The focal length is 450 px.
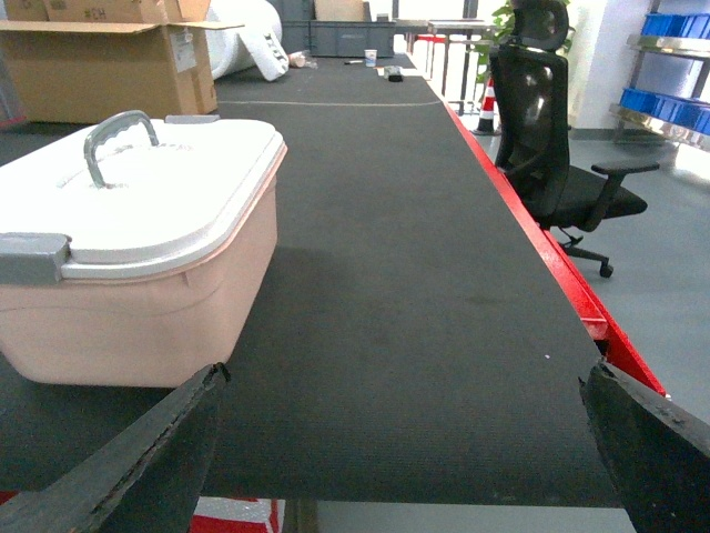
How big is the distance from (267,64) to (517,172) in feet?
3.741

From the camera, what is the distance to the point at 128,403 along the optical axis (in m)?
0.381

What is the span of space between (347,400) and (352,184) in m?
0.538

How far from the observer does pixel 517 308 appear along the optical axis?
0.502 m

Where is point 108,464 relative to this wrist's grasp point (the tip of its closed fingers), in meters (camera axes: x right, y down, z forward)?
(-0.050, 0.007, -0.029)

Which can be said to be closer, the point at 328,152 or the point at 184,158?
the point at 184,158

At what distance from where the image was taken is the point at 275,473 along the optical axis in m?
0.346

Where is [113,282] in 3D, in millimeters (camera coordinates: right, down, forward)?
(-159, 3, 287)

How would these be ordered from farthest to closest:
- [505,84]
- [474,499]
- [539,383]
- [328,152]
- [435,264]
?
[505,84] > [328,152] > [435,264] > [539,383] > [474,499]

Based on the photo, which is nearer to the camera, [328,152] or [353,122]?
[328,152]

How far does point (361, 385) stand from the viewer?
0.400 metres

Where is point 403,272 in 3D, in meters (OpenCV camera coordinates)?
(0.053, -0.006, 0.567)

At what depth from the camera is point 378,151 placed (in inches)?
40.63

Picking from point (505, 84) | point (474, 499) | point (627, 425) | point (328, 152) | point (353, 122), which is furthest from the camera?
point (505, 84)

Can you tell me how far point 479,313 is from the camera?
493 millimetres

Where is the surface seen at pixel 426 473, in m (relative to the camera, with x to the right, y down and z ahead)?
(0.051, 0.152, 0.344)

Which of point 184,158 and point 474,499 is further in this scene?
point 184,158

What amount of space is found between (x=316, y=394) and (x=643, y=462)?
331mm

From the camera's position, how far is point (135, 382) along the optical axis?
371 millimetres

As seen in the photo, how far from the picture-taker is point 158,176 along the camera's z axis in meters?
0.384

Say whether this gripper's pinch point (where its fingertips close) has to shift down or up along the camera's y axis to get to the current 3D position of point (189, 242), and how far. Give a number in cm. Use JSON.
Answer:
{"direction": "up", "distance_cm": 4.6}

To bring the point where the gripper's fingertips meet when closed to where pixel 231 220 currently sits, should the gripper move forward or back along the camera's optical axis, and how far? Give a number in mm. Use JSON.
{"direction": "forward", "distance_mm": 233}

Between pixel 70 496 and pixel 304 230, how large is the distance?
2.021ft

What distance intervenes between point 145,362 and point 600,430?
34.2 cm

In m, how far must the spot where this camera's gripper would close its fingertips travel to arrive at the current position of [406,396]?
0.303

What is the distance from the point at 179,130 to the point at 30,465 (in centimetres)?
35.9

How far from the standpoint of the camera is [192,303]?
1.075 ft
